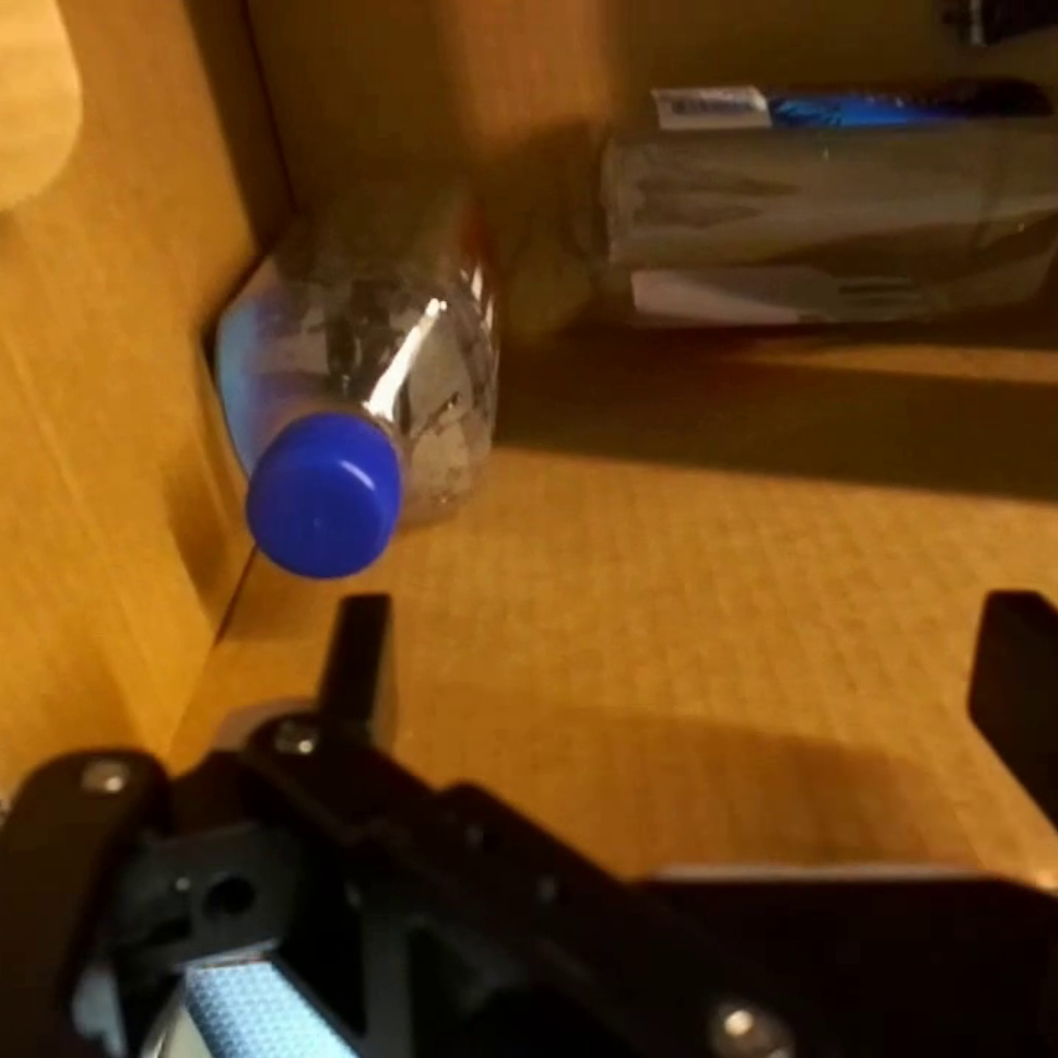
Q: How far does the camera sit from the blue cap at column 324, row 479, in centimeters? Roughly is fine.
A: Around 21 cm
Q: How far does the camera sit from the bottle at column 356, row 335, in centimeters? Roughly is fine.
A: Around 23 cm
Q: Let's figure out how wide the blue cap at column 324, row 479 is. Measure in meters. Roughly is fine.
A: Around 0.03 m
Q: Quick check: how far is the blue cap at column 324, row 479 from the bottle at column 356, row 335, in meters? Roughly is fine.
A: Around 0.04 m
